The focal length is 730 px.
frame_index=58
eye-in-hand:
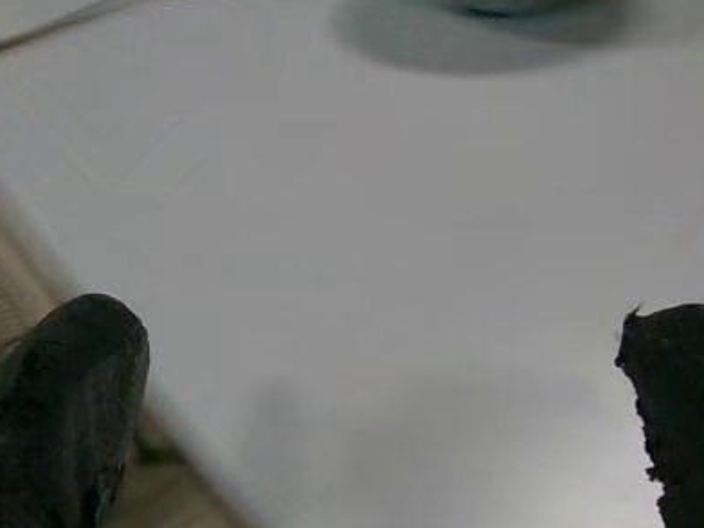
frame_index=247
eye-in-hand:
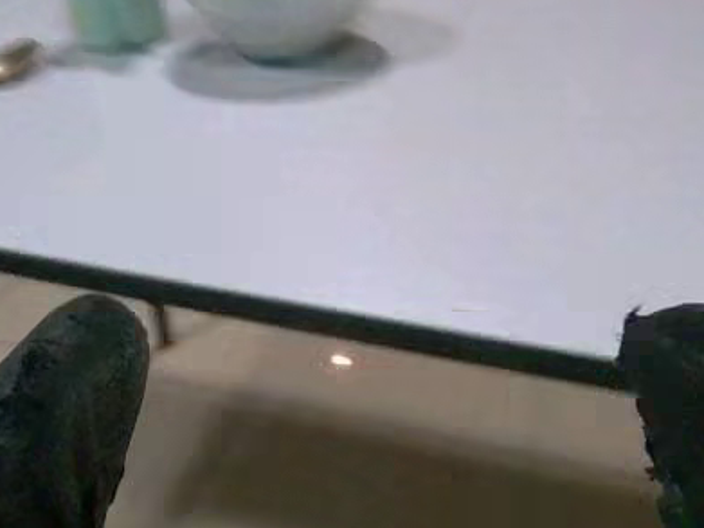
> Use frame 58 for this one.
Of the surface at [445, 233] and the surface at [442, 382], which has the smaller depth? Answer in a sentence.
The nearer to the camera, of the surface at [445, 233] and the surface at [442, 382], is the surface at [442, 382].
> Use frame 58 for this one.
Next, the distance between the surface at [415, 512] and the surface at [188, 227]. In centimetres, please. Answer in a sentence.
From the surface at [415, 512] to the surface at [188, 227] it is 15.5 centimeters.
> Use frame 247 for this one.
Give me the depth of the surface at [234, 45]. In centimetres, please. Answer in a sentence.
The photo places the surface at [234, 45] at a depth of 52.7 centimeters.
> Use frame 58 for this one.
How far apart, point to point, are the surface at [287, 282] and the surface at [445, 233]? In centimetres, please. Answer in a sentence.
The segment joining the surface at [287, 282] and the surface at [445, 233] has a length of 6.0 centimeters.
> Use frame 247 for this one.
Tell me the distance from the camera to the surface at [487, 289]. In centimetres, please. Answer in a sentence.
Looking through the camera, the surface at [487, 289] is about 29.5 centimeters away.
